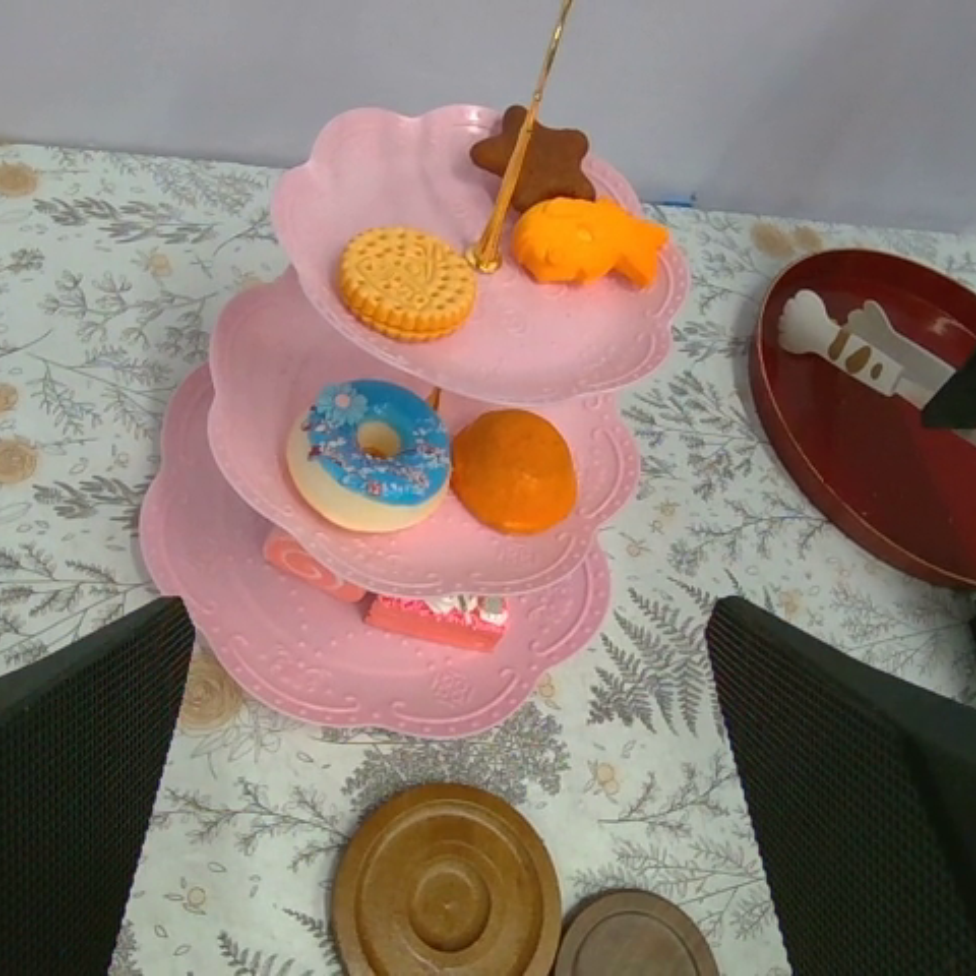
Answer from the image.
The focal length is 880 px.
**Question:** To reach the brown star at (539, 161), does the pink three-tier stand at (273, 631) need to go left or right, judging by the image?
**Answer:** Right.

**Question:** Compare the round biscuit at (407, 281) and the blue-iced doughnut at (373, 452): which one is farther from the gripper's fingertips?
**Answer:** The blue-iced doughnut.

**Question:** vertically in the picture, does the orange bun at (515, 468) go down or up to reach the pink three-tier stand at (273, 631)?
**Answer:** Down.

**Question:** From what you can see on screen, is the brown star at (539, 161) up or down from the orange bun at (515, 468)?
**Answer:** Up.

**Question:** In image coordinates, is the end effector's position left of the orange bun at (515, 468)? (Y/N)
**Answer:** Y.

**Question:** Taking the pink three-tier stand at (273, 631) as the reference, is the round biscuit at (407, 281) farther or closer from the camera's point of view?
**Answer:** Closer.

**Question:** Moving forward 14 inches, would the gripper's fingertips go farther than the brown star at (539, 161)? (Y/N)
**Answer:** Y.

